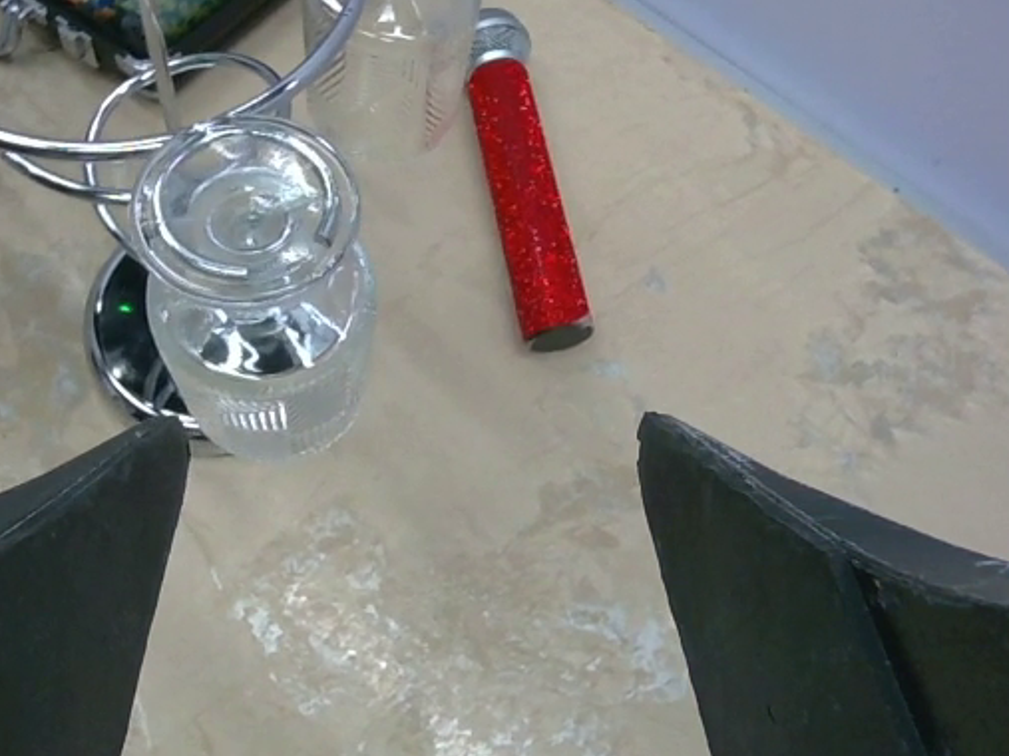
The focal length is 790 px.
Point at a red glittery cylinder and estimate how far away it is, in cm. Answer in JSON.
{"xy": [554, 317], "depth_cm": 41.8}
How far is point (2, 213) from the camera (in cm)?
45.0
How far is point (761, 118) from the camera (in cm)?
54.1
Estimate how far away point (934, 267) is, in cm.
50.2
